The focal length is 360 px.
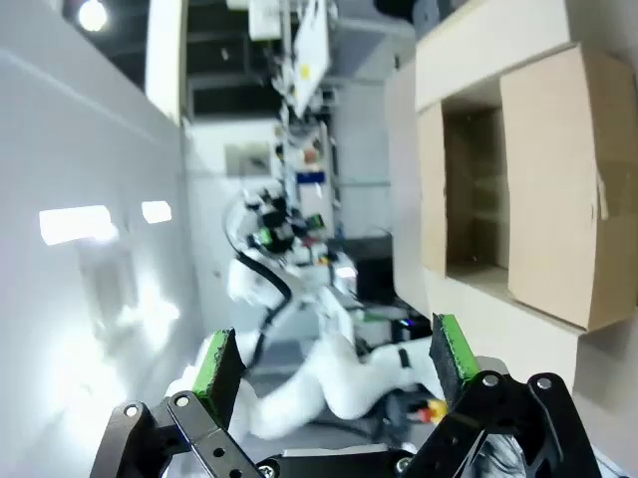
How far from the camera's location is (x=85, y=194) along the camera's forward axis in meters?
2.401

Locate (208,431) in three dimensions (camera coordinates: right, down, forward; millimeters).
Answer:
(-30, 50, 87)

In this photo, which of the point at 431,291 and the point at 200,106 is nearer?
the point at 431,291

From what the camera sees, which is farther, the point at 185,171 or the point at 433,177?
the point at 185,171

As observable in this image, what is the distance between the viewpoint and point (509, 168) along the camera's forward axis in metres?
0.348

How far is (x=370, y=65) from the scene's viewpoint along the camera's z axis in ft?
10.319

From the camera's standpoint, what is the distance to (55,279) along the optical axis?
1.914m

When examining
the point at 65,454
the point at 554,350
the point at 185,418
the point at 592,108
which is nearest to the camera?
the point at 185,418

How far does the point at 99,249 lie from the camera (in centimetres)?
259.2

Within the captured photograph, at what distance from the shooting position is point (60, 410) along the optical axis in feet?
5.548

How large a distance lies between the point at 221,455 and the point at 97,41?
19.825 ft

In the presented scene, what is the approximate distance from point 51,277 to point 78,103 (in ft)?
4.419

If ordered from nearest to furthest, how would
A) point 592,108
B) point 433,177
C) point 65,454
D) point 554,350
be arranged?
1. point 592,108
2. point 554,350
3. point 433,177
4. point 65,454

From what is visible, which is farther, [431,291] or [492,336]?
[431,291]

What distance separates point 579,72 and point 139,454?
37.2 centimetres

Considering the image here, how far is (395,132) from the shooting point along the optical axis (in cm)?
91.8

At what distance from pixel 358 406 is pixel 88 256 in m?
2.485

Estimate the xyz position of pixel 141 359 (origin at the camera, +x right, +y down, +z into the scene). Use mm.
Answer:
(-1772, 1127, 3196)

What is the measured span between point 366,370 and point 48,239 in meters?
2.151

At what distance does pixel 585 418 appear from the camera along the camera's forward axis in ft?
1.105

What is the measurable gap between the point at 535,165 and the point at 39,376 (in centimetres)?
238.3

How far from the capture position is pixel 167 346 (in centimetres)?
407.7

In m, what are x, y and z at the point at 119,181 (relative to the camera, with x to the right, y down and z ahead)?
(-1.874, -0.605, 3.015)
